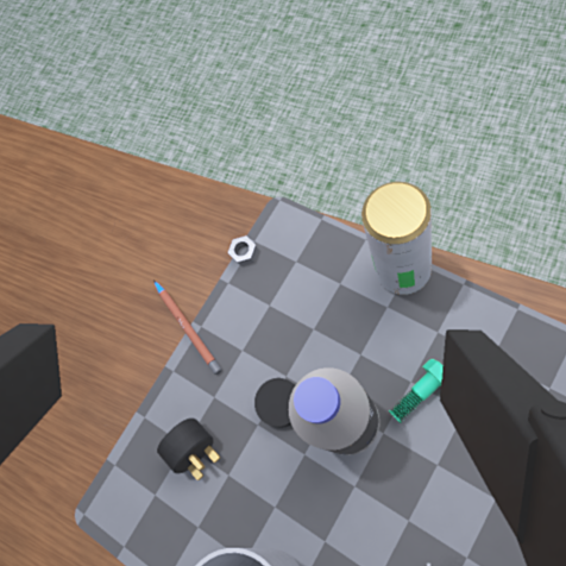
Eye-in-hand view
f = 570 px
Input: Based on this photo, what's the distance between the pen at (188, 329) and the cap at (274, 402) in centimeters?
Output: 12.0
Input: Tell me the depth offset from the bottle at (333, 412) to the cap at (274, 402). (Unit: centimeters)
Output: 15.3
Input: Find the depth of the can at (400, 236). (Unit: centimeters)
Output: 42.2
Input: What's farther from the viewpoint: the pen at (188, 329) or point (548, 121)?
Output: point (548, 121)
Input: Depth of the bolt at (420, 390) from the viewer in centimeters?
Output: 49.2
Input: Point (534, 217) vs the plug at (187, 447), which is nearer the lens?
Output: plug at (187, 447)
